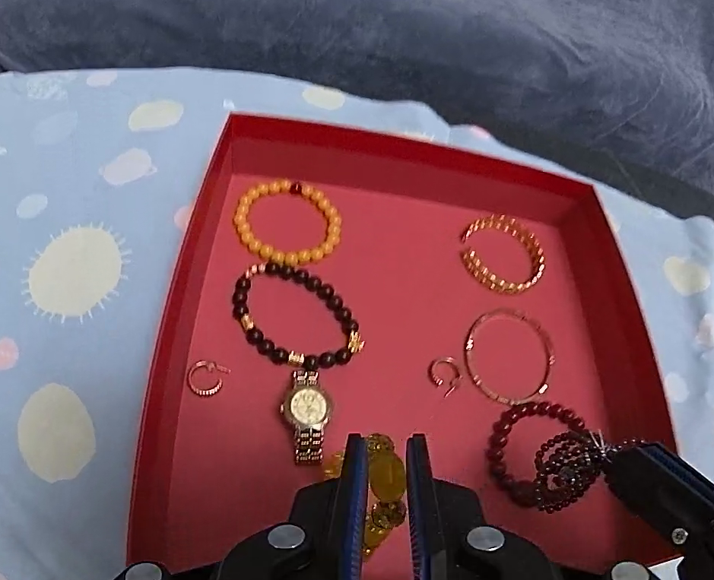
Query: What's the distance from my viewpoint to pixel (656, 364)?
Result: Depth: 8 inches.
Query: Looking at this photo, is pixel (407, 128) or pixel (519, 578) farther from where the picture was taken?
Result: The farther one is pixel (407, 128).
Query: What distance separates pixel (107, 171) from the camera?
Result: Pixel (107, 171) sits about 11 inches away.
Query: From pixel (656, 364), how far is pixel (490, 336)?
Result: Close to 4 inches.
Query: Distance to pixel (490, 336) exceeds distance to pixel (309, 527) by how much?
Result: Approximately 7 inches.
